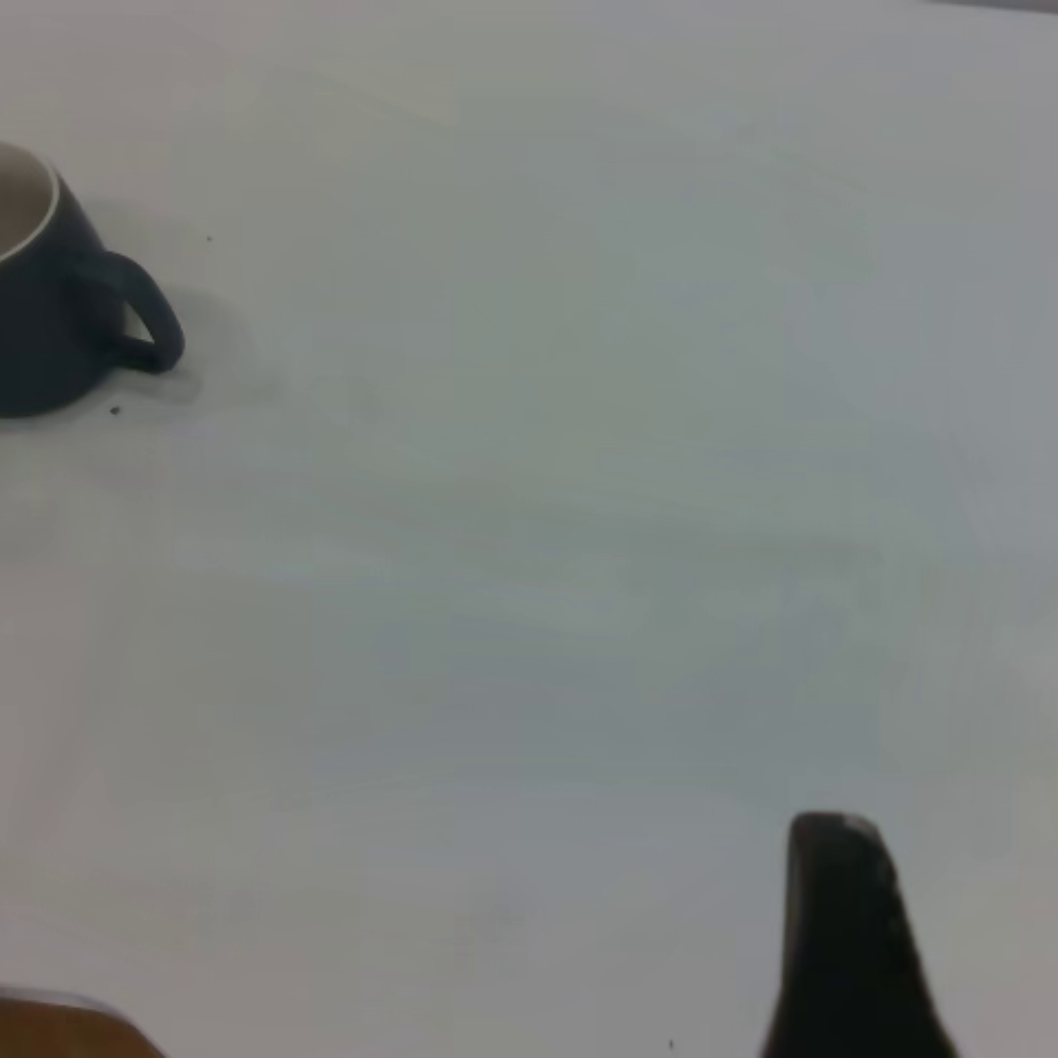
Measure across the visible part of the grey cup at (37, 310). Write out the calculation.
Actual size ~ 10.3 cm
Edge pixels: (37, 157), (37, 415)
Size in the image = 415 - 157 = 258 px
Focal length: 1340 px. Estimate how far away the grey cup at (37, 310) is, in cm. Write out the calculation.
Distance from the camera = focal length * actual size / size in the image = 1340 * 10.3 / 258 = 53.5 cm
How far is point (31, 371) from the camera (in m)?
0.538
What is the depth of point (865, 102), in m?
0.657
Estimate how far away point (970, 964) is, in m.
0.448
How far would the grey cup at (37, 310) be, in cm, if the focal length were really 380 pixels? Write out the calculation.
Distance from the camera = focal length * actual size / size in the image = 380 * 10.3 / 258 = 15.2 cm
